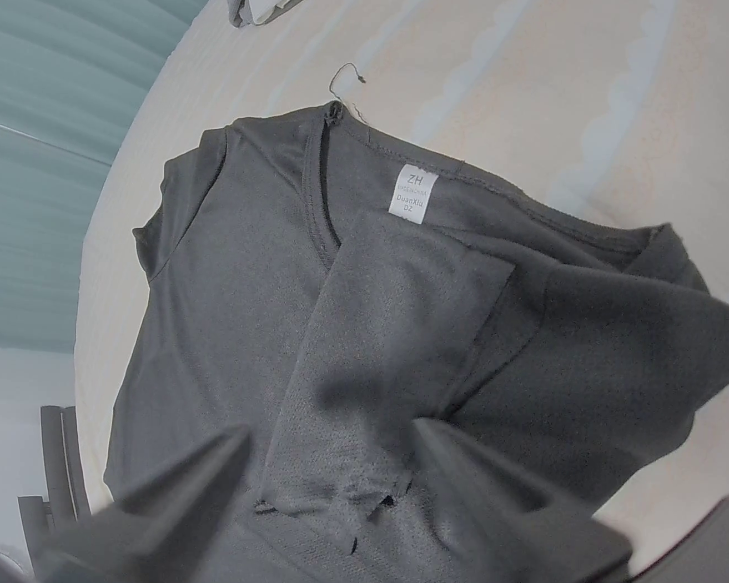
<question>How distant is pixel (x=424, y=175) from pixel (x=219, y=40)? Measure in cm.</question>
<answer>54.6 centimeters</answer>
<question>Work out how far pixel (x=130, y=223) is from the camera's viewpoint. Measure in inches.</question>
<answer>16.4 inches</answer>
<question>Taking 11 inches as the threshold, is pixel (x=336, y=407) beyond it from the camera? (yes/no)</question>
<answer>no</answer>
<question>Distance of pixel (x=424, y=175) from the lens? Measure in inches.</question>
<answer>5.0 inches</answer>
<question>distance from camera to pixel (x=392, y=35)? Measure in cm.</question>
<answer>15.5 centimeters</answer>
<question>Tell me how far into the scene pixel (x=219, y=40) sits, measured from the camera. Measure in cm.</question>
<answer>36.8 centimeters</answer>
